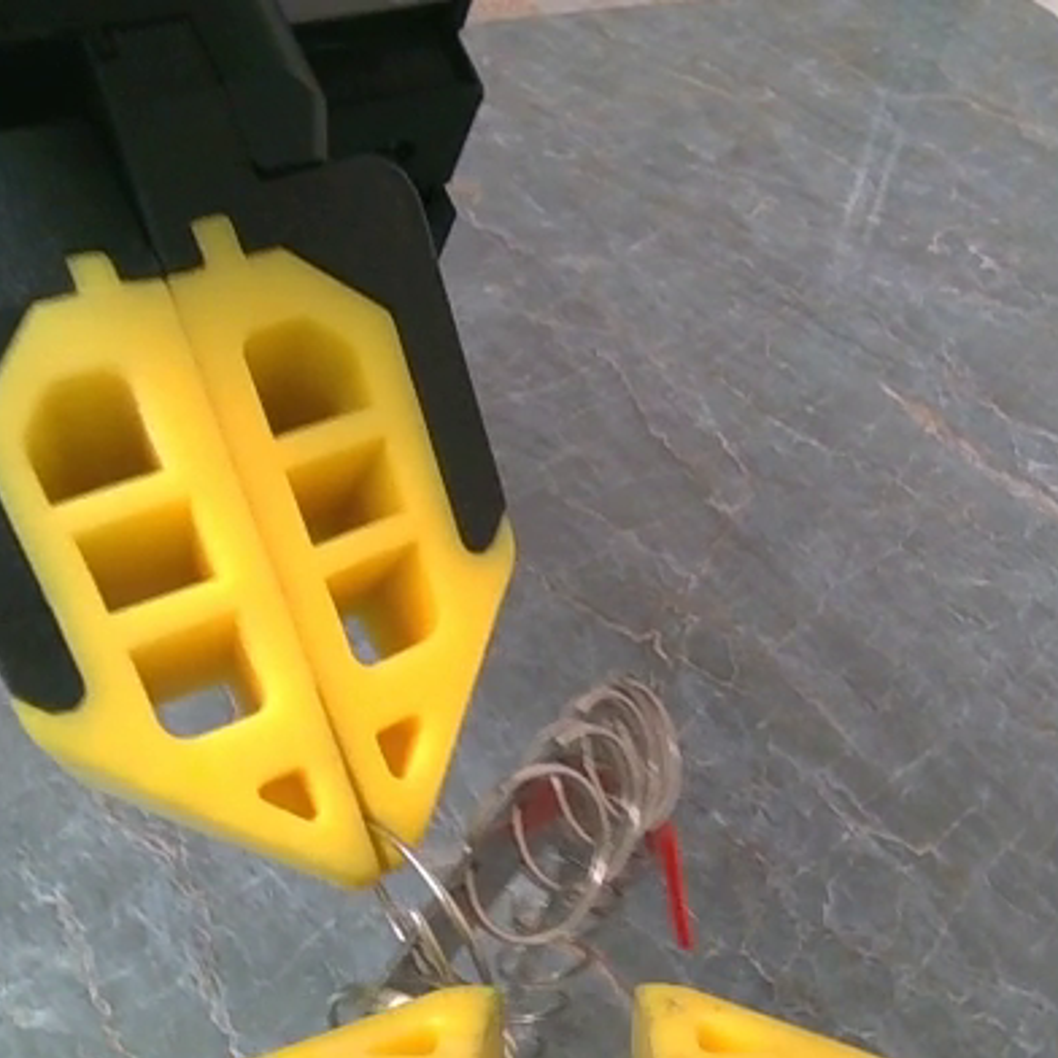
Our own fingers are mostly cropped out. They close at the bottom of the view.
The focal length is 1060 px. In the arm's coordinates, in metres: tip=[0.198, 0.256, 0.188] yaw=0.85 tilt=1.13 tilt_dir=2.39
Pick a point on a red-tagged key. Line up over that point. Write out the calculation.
Red-tagged key: at (670, 886)
Spot straight below the gripper: below the picture
Offset right in the picture ≈ 0.038 m
Offset up in the picture ≈ 0.095 m
Picture right, in the arm's axes = (cos(yaw), sin(yaw)) = (cos(0.85), sin(0.85)) = (0.660, 0.751)
Picture up, in the arm's axes = (-sin(yaw), cos(yaw)) = (-0.751, 0.660)
Move = offset right × picture right + offset up × picture up = 0.038 × (0.660, 0.751) + 0.095 × (-0.751, 0.660) = (-0.046, 0.091) m
Target = tip + move = (0.198, 0.256) + (-0.046, 0.091) = (0.152, 0.347) m
Length of the move = √((-0.046)² + 0.091²) = 0.102 m
Already lined up (within 0.02 m)? 0.102 ≥ 0.02, so no
